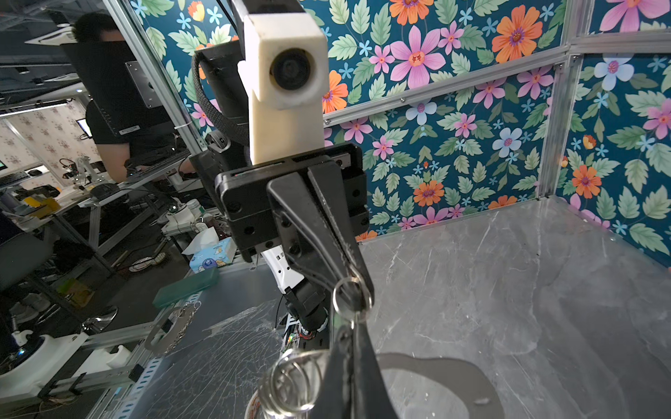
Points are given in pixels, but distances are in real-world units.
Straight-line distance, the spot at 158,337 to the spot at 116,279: 2.75 metres.
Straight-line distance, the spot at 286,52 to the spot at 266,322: 0.66 metres.
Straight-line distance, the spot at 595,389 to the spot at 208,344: 0.80 metres.
